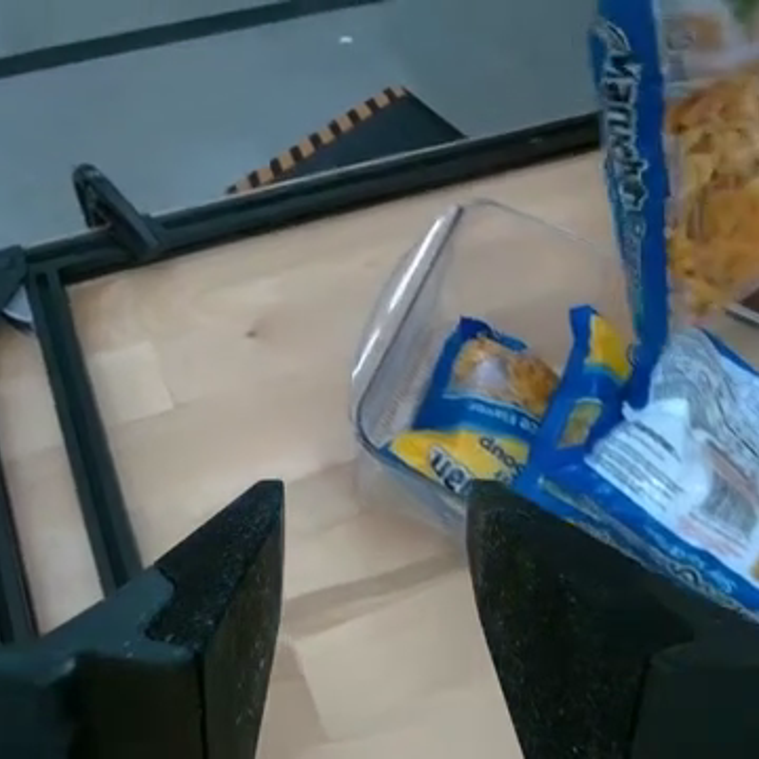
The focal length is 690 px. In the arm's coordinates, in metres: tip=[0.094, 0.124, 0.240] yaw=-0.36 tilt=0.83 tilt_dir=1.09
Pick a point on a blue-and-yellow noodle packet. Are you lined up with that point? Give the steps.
Blue-and-yellow noodle packet: pixel (464, 443)
Where the gripper would land if it went straight down: (265, 659)
Error right in the picture ~ 0.092 m
Error up in the picture ~ 0.097 m
Picture right, in the arm's axes = (cos(yaw), sin(yaw)) = (cos(-0.36), sin(-0.36)) = (0.936, -0.352)
Picture up, in the arm's axes = (-sin(yaw), cos(yaw)) = (0.352, 0.936)
Move = error right * picture right + error up * picture up = 0.092 * (0.936, -0.352) + 0.097 * (0.352, 0.936) = (0.120, 0.058) m
Target = tip + move = (0.094, 0.124) + (0.120, 0.058) = (0.214, 0.182) m
Length of the move = sqrt(0.120**2 + 0.058**2) = 0.133 m
Lined up (within 0.02 m)? 0.133 >= 0.02, so no
